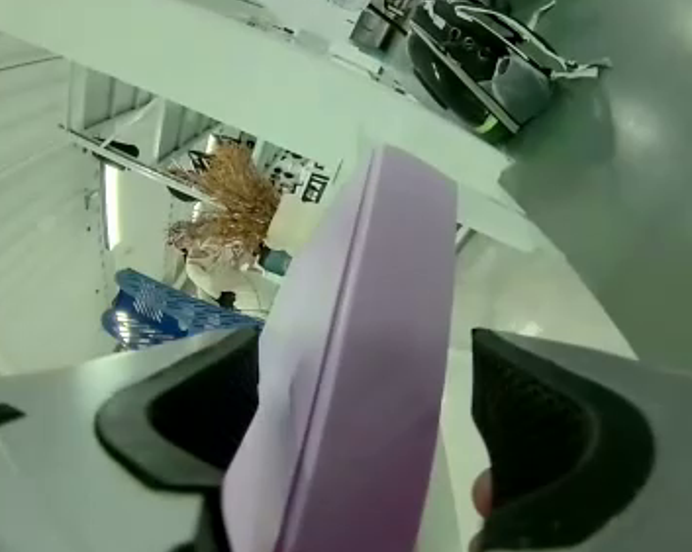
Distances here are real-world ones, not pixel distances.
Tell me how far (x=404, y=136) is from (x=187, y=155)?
1.249 m

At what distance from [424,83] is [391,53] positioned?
4.177 m

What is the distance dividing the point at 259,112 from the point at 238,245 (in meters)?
0.402

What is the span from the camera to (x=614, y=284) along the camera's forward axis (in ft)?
1.333

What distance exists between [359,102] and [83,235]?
3729mm

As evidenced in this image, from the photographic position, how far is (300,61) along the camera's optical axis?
0.574 m

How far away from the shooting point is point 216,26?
0.513 meters

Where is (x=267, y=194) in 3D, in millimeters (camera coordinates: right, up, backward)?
(-135, 134, -482)

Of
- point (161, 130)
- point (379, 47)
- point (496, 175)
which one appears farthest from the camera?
point (379, 47)

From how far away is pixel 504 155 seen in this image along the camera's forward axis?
73.2cm

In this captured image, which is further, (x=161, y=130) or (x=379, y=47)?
(x=379, y=47)

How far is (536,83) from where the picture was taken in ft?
1.802

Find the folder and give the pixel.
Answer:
(371,282)

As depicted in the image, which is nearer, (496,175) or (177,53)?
(177,53)

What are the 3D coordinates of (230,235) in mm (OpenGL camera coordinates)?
(-194, 61, -479)

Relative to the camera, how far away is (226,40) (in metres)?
0.537

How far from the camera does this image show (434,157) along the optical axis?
732 mm

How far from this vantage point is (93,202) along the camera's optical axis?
254.4 cm
